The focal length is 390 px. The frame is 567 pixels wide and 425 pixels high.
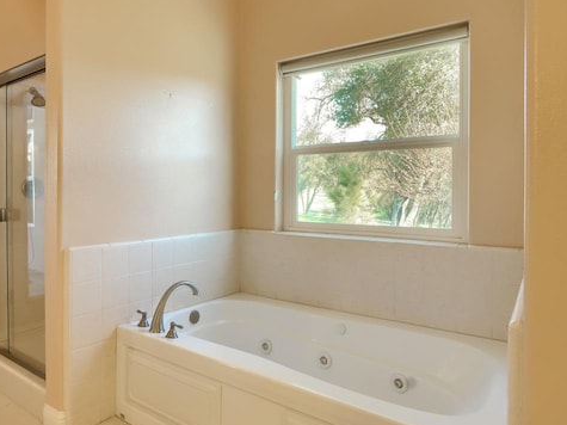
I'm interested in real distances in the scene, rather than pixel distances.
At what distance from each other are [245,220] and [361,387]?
1.33 metres

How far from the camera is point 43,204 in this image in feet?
6.68

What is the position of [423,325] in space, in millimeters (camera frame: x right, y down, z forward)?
(747, 609, 2159)

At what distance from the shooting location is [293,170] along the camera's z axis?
8.93ft

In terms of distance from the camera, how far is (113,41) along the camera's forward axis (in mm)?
1943

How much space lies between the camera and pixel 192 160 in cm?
244

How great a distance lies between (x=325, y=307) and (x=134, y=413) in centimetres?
123

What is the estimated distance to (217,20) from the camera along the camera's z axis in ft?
8.59

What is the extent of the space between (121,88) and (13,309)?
1.53 metres

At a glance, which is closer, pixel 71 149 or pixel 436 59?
pixel 71 149

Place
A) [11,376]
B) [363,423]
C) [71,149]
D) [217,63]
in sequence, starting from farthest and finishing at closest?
[217,63], [11,376], [71,149], [363,423]

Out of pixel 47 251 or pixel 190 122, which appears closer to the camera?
pixel 47 251

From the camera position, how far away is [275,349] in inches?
94.5

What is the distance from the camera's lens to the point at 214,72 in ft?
8.51

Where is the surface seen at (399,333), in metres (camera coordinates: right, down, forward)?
(0.61, 0.64, 2.10)

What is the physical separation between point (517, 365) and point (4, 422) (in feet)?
7.49

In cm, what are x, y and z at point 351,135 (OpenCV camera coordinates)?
(42, -49, 249)

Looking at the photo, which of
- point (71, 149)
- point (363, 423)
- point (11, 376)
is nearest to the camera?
point (363, 423)

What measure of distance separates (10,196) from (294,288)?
1.90 m

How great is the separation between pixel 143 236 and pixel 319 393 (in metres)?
1.29

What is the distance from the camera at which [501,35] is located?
1.95 meters

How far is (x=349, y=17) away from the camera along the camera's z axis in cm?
238

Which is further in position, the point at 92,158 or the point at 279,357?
the point at 279,357
